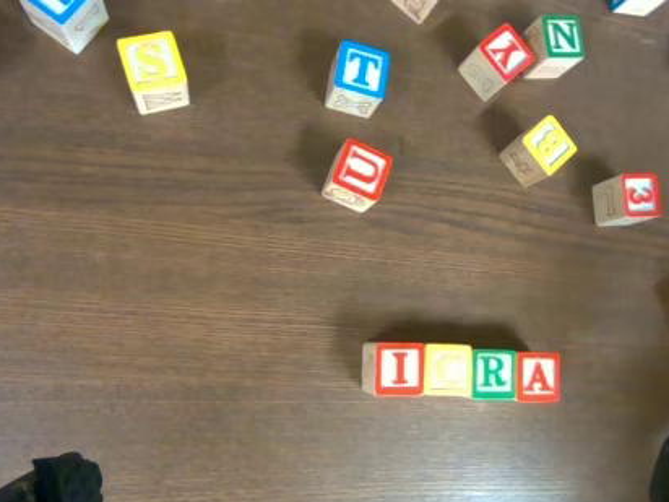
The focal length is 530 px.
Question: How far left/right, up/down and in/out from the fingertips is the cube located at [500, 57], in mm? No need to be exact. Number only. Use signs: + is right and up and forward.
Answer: [92, 59, 302]

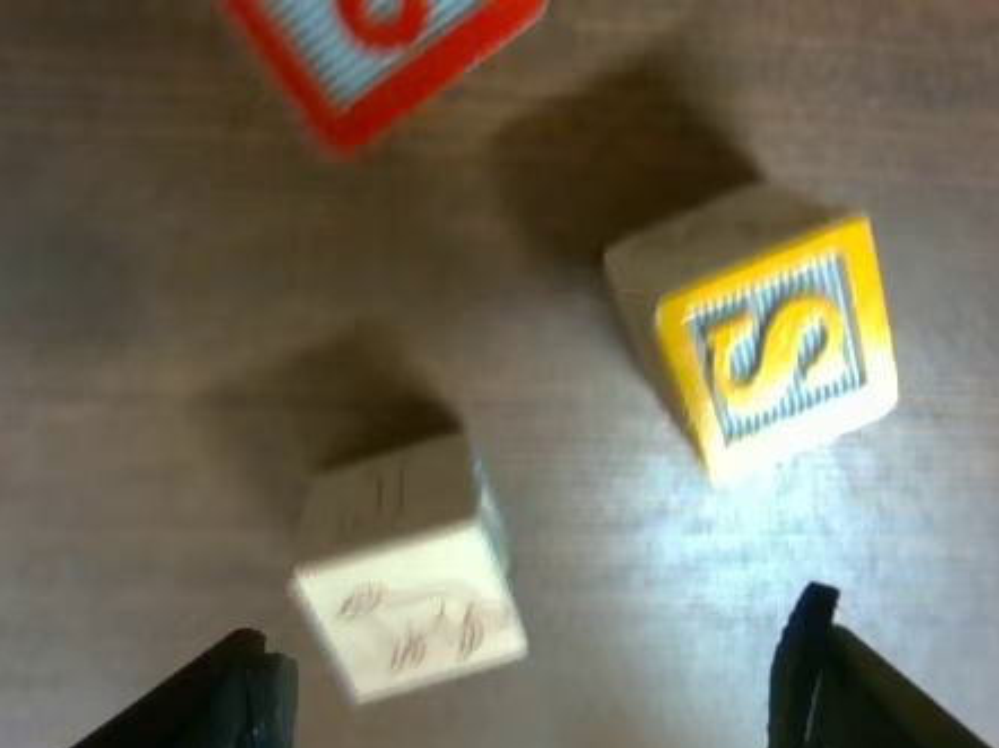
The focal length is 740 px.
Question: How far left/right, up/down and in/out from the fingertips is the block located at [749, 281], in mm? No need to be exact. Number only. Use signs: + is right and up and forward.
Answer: [34, 46, 23]

